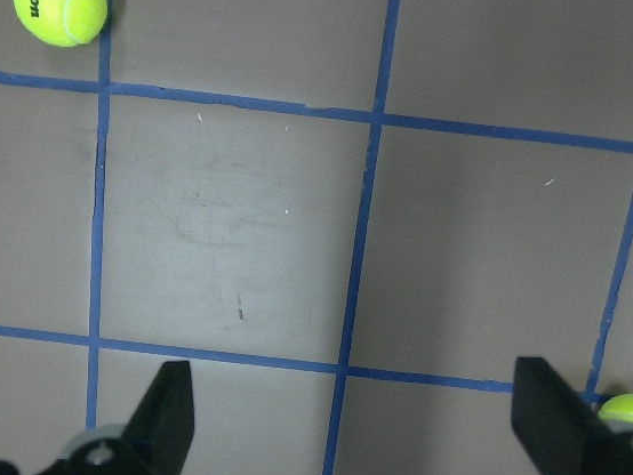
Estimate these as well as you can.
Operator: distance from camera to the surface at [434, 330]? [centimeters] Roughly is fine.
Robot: 50
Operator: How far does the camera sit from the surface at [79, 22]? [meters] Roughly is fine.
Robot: 0.41
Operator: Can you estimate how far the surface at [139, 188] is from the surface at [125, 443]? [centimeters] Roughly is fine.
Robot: 40
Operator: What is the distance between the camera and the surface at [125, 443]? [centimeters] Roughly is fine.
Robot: 11
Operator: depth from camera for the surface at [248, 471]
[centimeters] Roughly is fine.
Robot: 53
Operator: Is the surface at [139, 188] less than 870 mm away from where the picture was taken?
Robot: Yes
